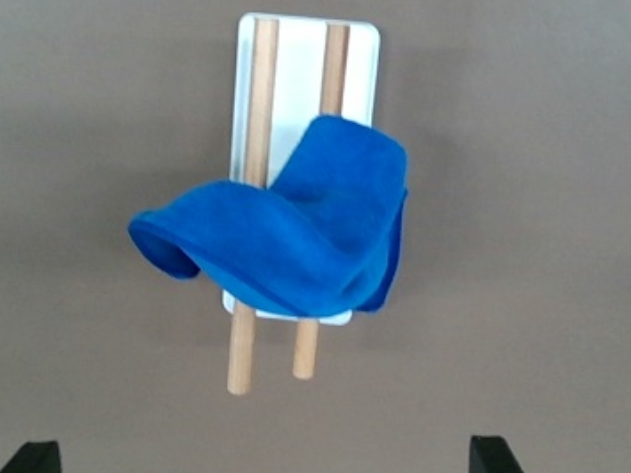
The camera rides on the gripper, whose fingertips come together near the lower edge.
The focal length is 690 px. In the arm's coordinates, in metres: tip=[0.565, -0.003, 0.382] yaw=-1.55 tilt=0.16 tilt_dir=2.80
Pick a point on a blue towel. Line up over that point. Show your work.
Blue towel: at (304, 246)
Spot straight below the gripper: (318, 201)
Gap right in the picture ~ -0.006 m
Gap up in the picture ~ -0.018 m
Picture right, in the arm's axes = (cos(yaw), sin(yaw)) = (cos(-1.55), sin(-1.55)) = (0.021, -1.000)
Picture up, in the arm's axes = (-sin(yaw), cos(yaw)) = (1.000, 0.021)
Move = gap right * picture right + gap up * picture up = -0.006 * (0.021, -1.000) + (-0.018) * (1.000, 0.021) = (-0.018, 0.006) m
New position = tip + move = (0.565, -0.003) + (-0.018, 0.006) = (0.547, 0.003) m
Distance to move = sqrt((-0.018)**2 + 0.006**2) = 0.019 m
Lined up already (within 0.02 m)? 0.019 < 0.02, so yes
